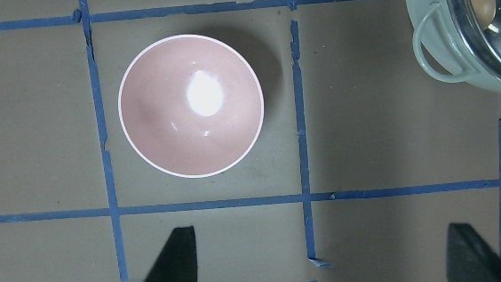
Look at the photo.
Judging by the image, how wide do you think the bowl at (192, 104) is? around 6 inches
